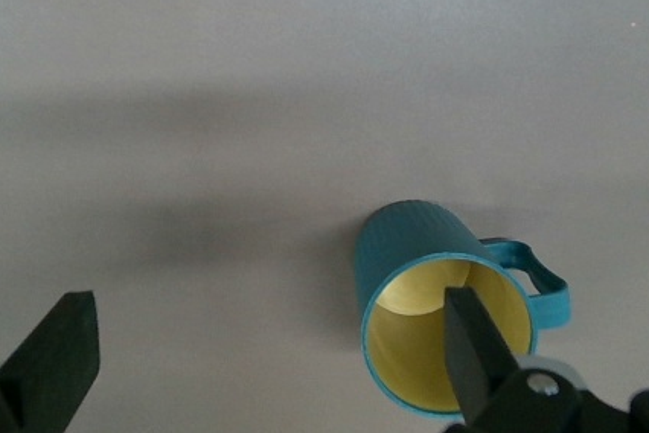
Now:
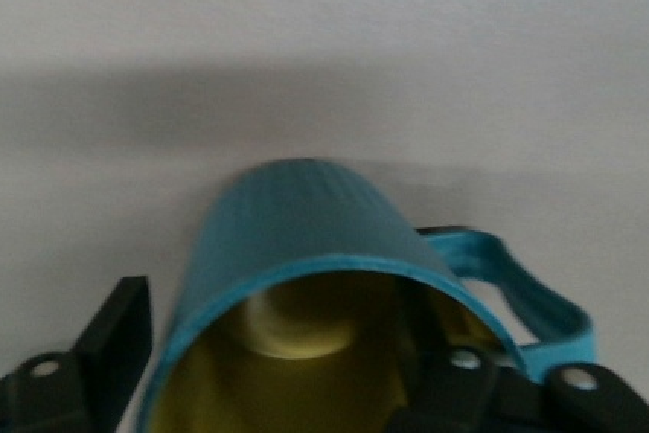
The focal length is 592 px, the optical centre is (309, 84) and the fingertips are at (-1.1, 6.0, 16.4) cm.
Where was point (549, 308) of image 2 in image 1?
[548, 280]
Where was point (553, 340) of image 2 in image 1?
[547, 293]
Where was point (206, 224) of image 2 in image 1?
[364, 240]
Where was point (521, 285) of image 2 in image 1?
[537, 270]
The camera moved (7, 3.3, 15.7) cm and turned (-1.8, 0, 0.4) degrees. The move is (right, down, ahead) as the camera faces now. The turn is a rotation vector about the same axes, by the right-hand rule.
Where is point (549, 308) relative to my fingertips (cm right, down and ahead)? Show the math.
In image 1: (548, 280)
Lens distortion: small
Corrected for the turn = (548, 280) rotated by (1.8, 0, -0.4) degrees = (547, 258)
Disparity in y = 258 - 308 = -50 px
Pixels from centre = 258 - 84 = 174 px
Depth = (focal length * move down - pixels from centre * move ahead) / disparity = (592 * 3.3 - 174 * 15.7) / (-50) = (1953.6 - 2731.8) / (-50) = -778.2 / (-50) = 15.6 cm
Right of the camera = (x - centre x) * depth / focal length = (549 - 309) * 15.6 / 592 = 6.3 cm
Down from the camera = (y - centre y) * depth / focal length = (308 - 84) * 15.6 / 592 = 5.9 cm
Offset = (right, down, depth) - fingertips = (6.3, 5.9, 15.6) - (-1.1, 6.0, 16.4) = (7.4, -0.1, -0.8) cm
Is that point where the fingertips would close? no
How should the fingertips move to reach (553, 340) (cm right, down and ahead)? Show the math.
In image 1: (547, 293)
Lens distortion: small
Corrected for the turn = (547, 293) rotated by (1.8, 0, -0.4) degrees = (546, 271)
Disparity in y = 271 - 340 = -69 px
Pixels from centre = 271 - 84 = 187 px
Depth = (focal length * move down - pixels from centre * move ahead) / disparity = (592 * 3.3 - 187 * 15.7) / (-69) = (1953.6 - 2935.9) / (-69) = -982.3 / (-69) = 14.2 cm
Right of the camera: about 6.0 cm
Down from the camera: about 6.3 cm
Offset = (right, down, depth) - fingertips = (6.0, 6.3, 14.2) - (-1.1, 6.0, 16.4) = (7.1, 0.3, -2.2) cm
Is that point where the fingertips would close? no
